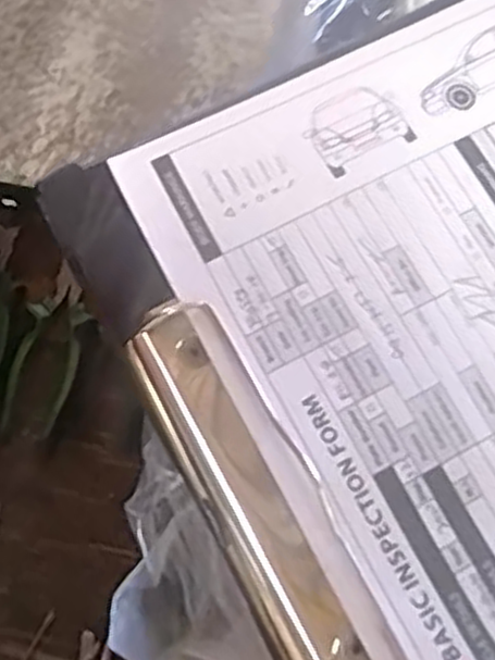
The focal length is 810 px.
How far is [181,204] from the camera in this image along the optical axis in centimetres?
24.0

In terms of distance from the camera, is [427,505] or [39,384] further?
[39,384]

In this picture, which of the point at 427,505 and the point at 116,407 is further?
the point at 116,407

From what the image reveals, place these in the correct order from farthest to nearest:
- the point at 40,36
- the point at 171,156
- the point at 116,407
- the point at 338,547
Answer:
1. the point at 40,36
2. the point at 116,407
3. the point at 171,156
4. the point at 338,547

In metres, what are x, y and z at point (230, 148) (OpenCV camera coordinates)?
(-0.005, -0.056, 0.245)

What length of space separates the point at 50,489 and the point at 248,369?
1.466 feet

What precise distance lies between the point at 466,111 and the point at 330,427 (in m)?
0.11

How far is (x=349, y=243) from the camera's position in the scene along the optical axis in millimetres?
240

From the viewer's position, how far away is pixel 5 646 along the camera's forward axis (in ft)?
1.96

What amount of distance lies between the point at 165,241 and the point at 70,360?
0.43 meters

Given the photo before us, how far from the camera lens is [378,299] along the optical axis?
0.773ft

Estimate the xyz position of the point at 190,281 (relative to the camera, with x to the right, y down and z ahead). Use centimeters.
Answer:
(-1.7, -1.5, 23.5)

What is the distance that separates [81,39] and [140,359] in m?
1.43

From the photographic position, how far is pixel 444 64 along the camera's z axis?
10.18 inches

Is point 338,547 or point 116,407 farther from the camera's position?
point 116,407

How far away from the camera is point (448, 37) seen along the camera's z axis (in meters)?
0.26

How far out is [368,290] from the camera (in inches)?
9.30

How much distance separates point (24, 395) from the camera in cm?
65.5

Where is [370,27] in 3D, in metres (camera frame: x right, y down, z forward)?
(0.041, -0.101, 0.264)

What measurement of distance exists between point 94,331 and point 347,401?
45.4 centimetres

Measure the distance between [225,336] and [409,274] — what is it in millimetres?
56

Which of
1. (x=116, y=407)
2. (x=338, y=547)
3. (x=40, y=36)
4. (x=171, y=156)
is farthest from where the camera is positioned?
(x=40, y=36)

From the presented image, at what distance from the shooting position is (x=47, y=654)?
0.60 metres
